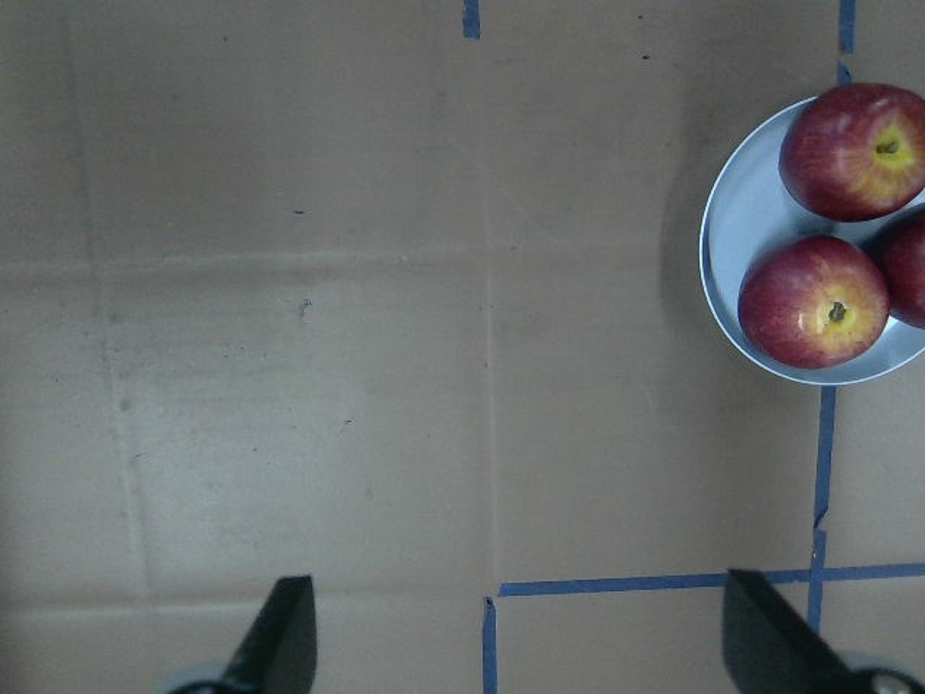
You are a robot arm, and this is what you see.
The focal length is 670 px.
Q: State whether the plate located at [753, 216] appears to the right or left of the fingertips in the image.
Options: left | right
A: right
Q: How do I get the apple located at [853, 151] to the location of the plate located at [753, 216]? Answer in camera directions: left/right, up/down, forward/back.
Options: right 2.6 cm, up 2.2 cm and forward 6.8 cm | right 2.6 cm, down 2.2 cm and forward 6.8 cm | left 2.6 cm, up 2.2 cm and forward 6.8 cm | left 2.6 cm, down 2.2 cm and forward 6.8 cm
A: left 2.6 cm, down 2.2 cm and forward 6.8 cm
